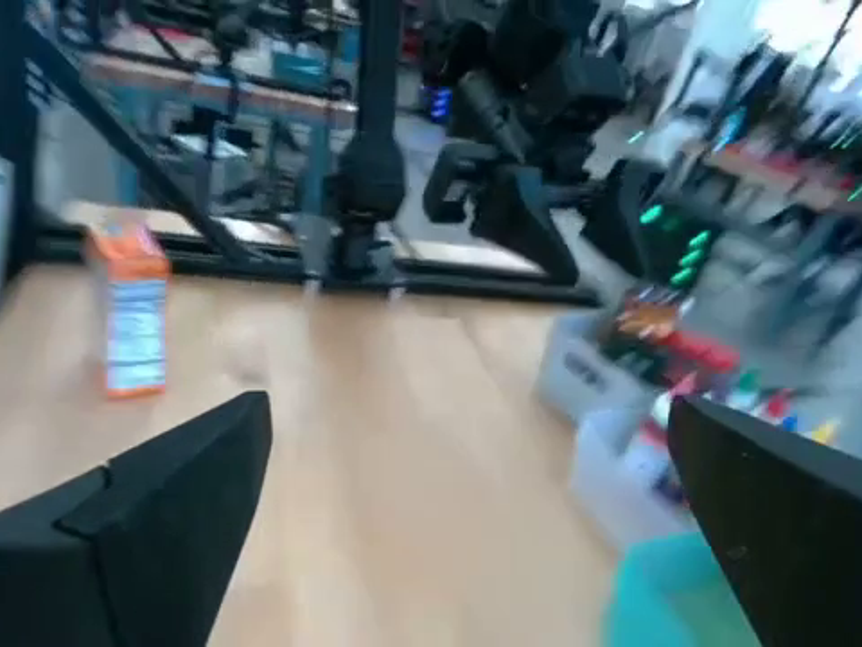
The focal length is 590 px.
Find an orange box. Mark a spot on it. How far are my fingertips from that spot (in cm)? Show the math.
Where the fingertips would meet: at (477, 419), depth ≈ 10.9 cm
Orange box: at (130, 266), depth ≈ 41.9 cm
Forward = object depth - fingertip depth = 41.9 - 10.9 = 31.0 cm
Right of the fingertips ≈ -22.0 cm
Down from the fingertips ≈ -5.6 cm
Distance = √(forward² + right² + down²) = √(31.0² + (-22.0)² + (-5.6)²) = 38.4 cm
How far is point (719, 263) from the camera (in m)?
3.746
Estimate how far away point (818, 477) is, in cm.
7.2
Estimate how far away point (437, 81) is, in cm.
47.6
